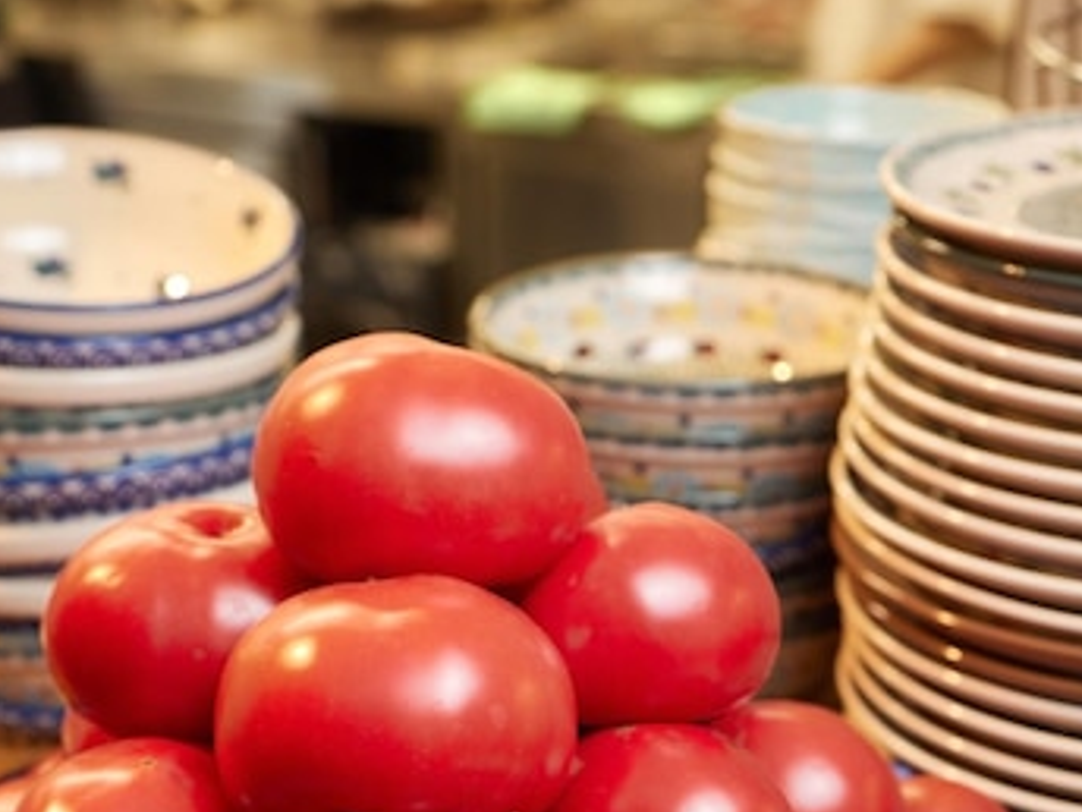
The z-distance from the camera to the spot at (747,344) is 107 centimeters.
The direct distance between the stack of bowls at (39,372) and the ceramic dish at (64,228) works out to 16 centimeters.
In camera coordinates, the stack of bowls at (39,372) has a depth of 97 centimeters.
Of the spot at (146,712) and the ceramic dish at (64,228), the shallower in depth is the spot at (146,712).
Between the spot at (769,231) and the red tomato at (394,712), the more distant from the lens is the spot at (769,231).
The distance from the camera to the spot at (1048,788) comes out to 92 centimeters.
